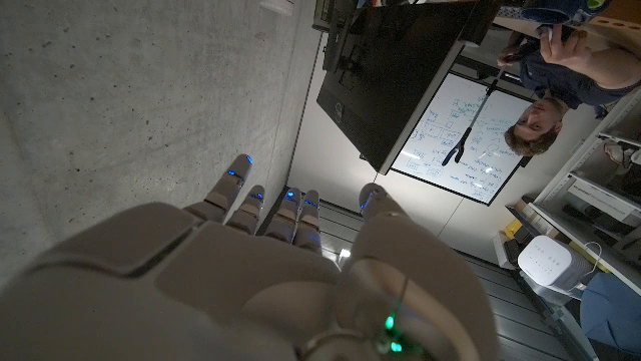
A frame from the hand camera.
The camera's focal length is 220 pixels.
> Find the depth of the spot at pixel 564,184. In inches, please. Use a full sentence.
In camera coordinates, the spot at pixel 564,184 has a depth of 71.8 inches.
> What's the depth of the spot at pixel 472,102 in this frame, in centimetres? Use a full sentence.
In camera coordinates, the spot at pixel 472,102 has a depth of 163.4 centimetres.
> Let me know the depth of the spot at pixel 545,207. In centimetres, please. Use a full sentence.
From the lens, the spot at pixel 545,207 is about 191.4 centimetres away.
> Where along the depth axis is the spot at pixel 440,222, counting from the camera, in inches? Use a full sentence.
The camera is separated from the spot at pixel 440,222 by 90.8 inches.
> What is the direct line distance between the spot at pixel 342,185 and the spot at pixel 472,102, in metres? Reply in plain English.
Straight-line distance, the spot at pixel 342,185 to the spot at pixel 472,102: 1.265 metres.
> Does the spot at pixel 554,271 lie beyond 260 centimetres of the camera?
No
